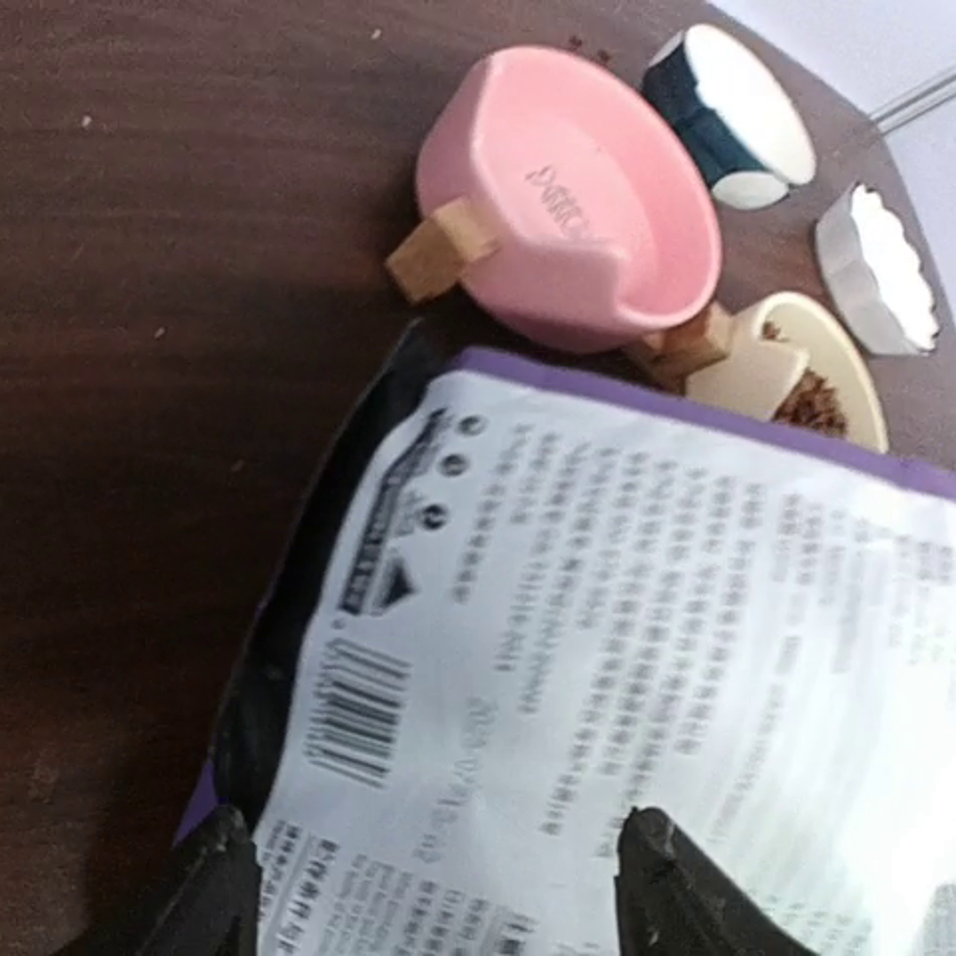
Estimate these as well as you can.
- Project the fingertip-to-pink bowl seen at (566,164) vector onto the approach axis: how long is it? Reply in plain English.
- Around 0.232 meters forward.
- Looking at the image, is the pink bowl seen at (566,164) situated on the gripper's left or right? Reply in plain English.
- Right!
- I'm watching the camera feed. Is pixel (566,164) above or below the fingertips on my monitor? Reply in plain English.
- In the image, pixel (566,164) is above the fingertips.
